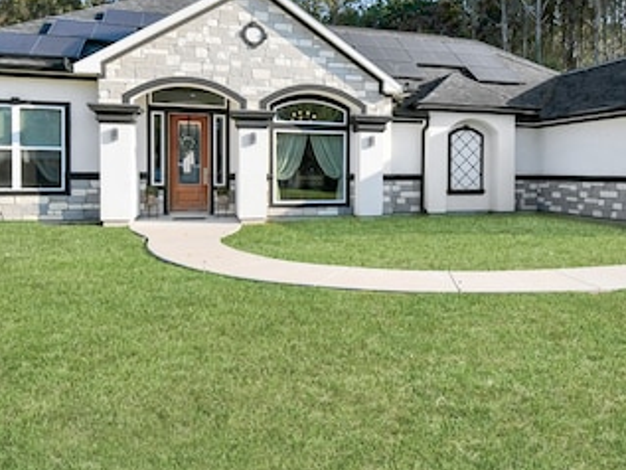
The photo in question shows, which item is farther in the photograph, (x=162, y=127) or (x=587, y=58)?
(x=587, y=58)

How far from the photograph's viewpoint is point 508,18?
112 ft

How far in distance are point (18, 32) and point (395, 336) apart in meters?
13.3

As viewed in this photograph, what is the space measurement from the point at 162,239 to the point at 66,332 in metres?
5.25

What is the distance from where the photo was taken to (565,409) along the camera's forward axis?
3.69m

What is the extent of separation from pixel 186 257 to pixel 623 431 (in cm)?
669

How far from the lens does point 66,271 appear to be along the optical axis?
8118 mm

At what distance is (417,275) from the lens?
7390mm

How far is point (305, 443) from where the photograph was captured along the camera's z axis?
11.5ft

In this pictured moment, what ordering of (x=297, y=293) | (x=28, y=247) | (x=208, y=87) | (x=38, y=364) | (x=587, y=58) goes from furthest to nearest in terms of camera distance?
(x=587, y=58), (x=208, y=87), (x=28, y=247), (x=297, y=293), (x=38, y=364)

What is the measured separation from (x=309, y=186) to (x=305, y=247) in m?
5.00

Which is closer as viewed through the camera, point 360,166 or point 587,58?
point 360,166

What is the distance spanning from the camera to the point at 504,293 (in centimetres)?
644

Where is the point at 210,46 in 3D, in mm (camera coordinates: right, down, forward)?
(-2189, -4167, 13361)

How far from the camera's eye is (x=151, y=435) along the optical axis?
3.71m

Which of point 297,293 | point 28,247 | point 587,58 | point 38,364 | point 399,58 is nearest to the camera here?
point 38,364

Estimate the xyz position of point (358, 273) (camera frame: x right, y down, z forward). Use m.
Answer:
(0.60, 0.46, 7.54)

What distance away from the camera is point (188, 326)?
18.7ft

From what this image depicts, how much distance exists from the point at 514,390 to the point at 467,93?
12504 mm

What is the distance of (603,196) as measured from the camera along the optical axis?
13.5m

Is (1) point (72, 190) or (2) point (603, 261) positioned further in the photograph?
(1) point (72, 190)

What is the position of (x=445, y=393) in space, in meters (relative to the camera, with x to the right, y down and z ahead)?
(0.89, 1.05, 4.01)

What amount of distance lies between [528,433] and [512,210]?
13.1 metres
